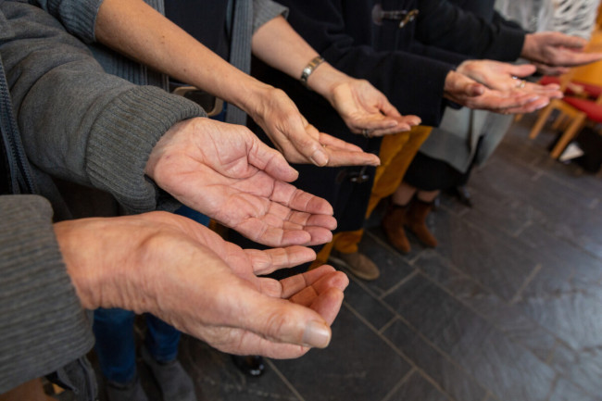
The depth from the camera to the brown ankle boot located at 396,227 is 1.670 m.
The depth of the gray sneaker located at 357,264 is 1.362 m.
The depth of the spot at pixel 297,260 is 0.545 m.
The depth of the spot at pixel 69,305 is 0.405 m.
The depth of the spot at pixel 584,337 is 1.428 m.
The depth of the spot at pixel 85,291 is 0.429 m.
